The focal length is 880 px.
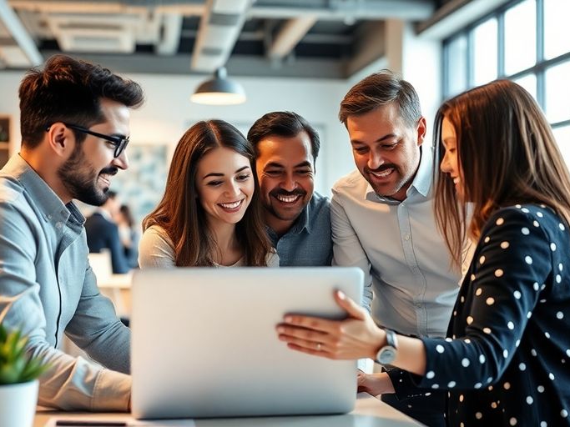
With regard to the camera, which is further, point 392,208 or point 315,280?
point 392,208

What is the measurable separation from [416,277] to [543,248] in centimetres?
101

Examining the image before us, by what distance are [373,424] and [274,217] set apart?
3.34 ft

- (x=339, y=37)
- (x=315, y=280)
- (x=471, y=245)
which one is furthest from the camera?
(x=339, y=37)

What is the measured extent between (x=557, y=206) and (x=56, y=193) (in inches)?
43.2

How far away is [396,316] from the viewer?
2.56m

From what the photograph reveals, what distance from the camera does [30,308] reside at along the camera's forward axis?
5.42 feet

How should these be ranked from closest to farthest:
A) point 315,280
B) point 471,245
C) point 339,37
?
1. point 315,280
2. point 471,245
3. point 339,37

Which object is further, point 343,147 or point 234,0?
point 343,147

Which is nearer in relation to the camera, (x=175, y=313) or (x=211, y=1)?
(x=175, y=313)

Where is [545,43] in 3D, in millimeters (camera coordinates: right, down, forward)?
(1894, -1236, 6350)

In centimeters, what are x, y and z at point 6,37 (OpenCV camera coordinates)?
(-232, -147, 736)

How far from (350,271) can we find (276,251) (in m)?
1.06

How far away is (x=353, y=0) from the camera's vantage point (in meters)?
7.11

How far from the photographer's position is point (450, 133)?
1658mm

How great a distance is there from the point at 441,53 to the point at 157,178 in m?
3.72

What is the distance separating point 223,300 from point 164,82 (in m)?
9.07

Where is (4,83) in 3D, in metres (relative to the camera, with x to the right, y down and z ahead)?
(-3.19, -1.48, 10.09)

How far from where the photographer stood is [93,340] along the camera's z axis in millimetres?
2102

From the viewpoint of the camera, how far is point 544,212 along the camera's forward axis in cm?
155

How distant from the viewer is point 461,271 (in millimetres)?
2183

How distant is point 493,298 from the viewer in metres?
1.47

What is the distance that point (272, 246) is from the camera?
2.46 metres
